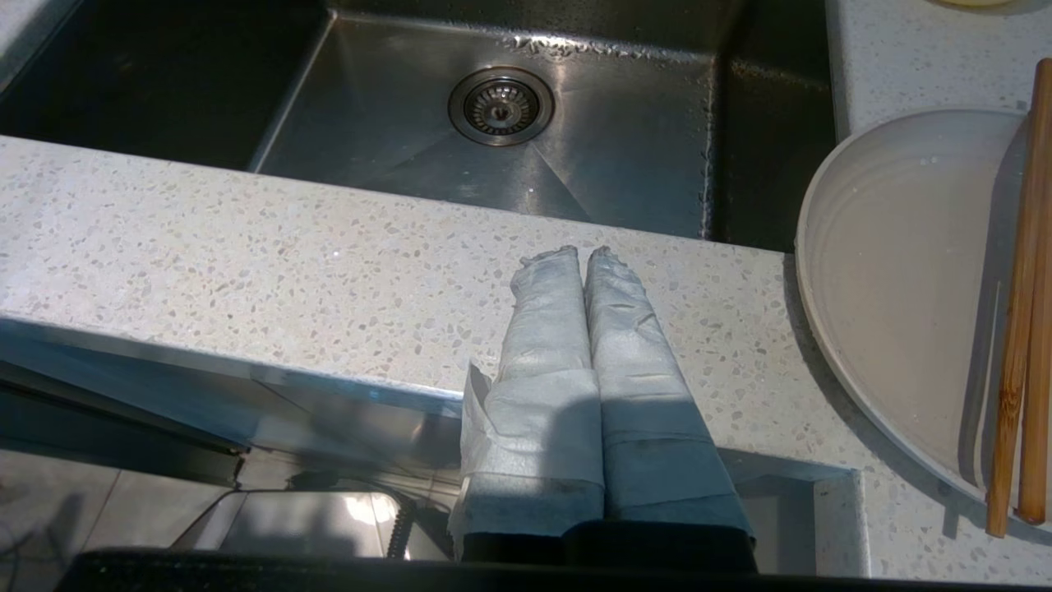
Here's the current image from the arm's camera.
object width the drain strainer at 502,101 (m)	0.117
depth to the drain strainer at 502,101 (m)	0.604
